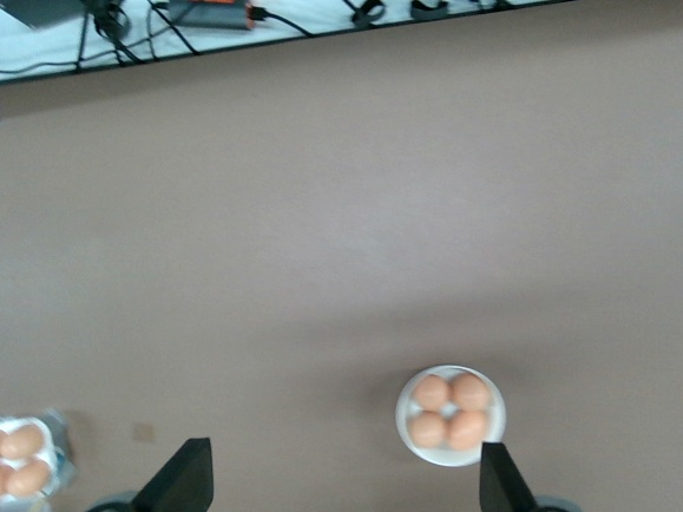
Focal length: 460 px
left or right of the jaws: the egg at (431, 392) right
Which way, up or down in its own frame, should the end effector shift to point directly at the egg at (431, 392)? down
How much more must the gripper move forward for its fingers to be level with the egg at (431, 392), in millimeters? 344
